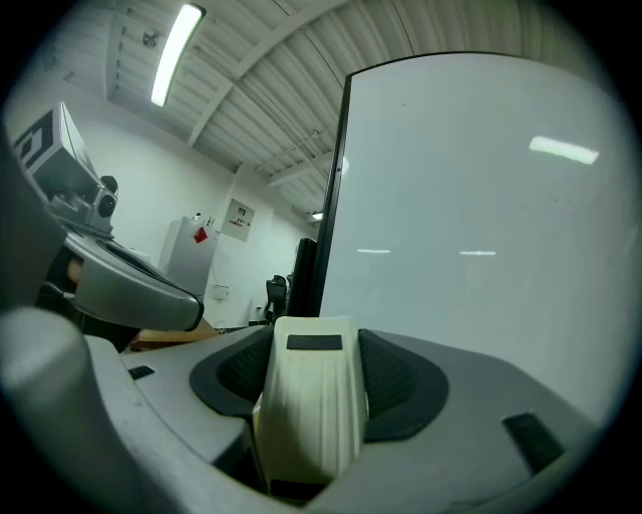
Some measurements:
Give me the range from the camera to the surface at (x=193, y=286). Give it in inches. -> The surface at (x=193, y=286) sits about 55.9 in away.
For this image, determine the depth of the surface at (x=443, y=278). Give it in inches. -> Estimated at 4.2 in.
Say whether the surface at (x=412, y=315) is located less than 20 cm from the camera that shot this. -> Yep
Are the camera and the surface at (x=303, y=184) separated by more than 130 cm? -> Yep
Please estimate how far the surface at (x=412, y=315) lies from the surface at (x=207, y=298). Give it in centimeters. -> That's roughly 246.0 cm.
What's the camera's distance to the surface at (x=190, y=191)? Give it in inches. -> Depth: 66.9 in.
